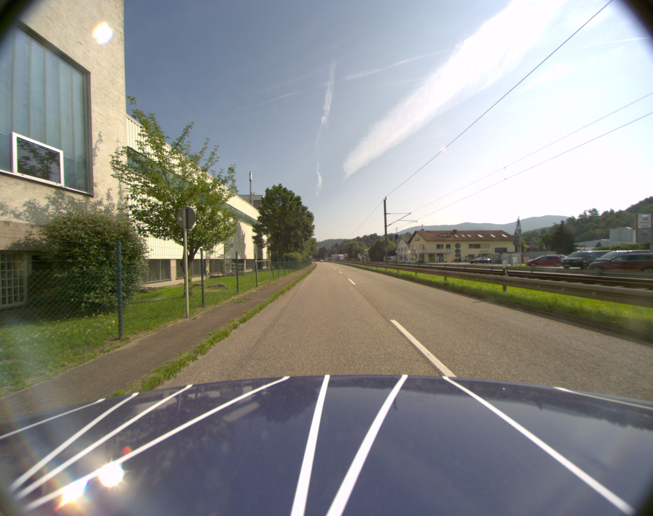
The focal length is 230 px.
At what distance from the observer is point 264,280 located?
16.6m

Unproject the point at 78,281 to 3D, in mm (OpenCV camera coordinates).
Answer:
(-5948, 494, 5483)

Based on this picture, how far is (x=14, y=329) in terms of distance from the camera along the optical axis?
5459 mm

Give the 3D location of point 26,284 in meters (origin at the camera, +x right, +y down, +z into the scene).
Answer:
(-7.69, 0.61, 5.85)

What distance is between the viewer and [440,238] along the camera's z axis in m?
65.9

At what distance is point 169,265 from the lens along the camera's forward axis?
1657cm

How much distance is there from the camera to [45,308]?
6090 millimetres

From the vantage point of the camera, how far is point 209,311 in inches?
287

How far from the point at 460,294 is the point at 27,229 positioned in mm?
13547

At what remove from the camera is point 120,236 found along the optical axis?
609cm

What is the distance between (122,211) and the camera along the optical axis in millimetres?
7291

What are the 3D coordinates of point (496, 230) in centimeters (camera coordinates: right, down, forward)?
(5315, -949, 7231)

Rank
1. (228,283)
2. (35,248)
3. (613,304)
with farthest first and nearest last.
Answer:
1. (228,283)
2. (35,248)
3. (613,304)

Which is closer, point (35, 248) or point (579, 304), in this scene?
point (579, 304)

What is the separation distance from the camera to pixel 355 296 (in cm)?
1015

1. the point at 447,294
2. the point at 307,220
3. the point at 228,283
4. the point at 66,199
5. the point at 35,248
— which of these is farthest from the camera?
the point at 307,220

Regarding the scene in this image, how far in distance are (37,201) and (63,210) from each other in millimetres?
571

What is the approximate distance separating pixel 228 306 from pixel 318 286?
22.2ft

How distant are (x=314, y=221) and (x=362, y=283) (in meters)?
17.0

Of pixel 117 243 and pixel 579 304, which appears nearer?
pixel 579 304

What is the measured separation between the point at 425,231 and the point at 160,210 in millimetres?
72237

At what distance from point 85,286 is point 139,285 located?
1.31 m

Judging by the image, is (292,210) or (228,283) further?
(292,210)
